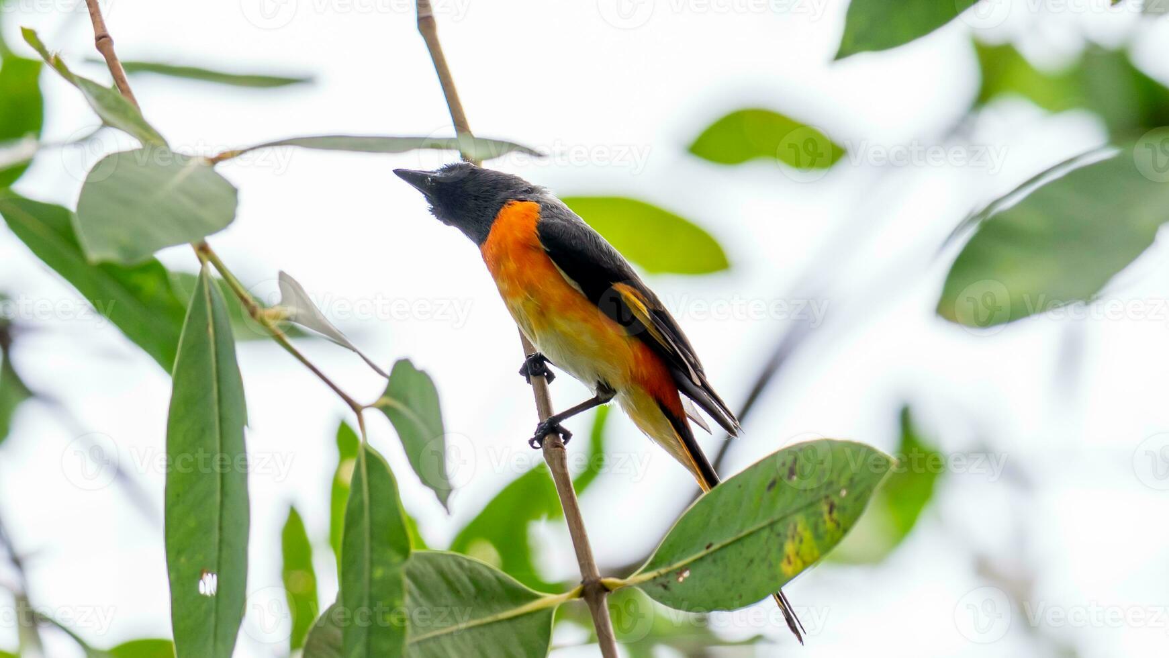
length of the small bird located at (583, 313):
145 millimeters.
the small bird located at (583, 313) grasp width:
37 millimeters.
